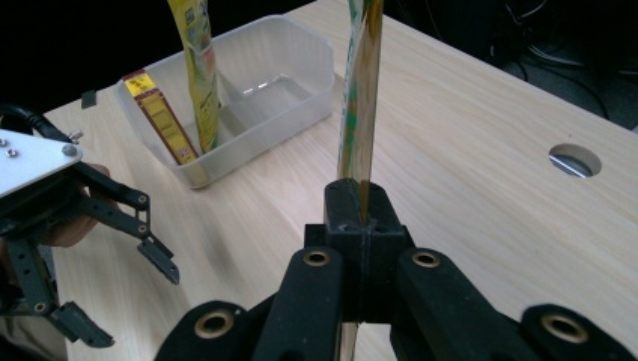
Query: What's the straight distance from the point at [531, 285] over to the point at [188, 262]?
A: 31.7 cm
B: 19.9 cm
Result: A
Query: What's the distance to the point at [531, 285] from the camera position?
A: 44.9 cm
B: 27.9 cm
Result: B
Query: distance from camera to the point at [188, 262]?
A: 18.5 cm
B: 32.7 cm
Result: B
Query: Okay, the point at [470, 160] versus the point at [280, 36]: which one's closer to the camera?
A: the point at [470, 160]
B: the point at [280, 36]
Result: A
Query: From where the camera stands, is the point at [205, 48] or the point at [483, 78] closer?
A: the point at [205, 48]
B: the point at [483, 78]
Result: A
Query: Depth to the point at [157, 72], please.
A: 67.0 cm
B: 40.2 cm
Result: B
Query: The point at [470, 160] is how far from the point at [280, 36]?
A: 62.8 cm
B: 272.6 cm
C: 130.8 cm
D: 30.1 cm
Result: D
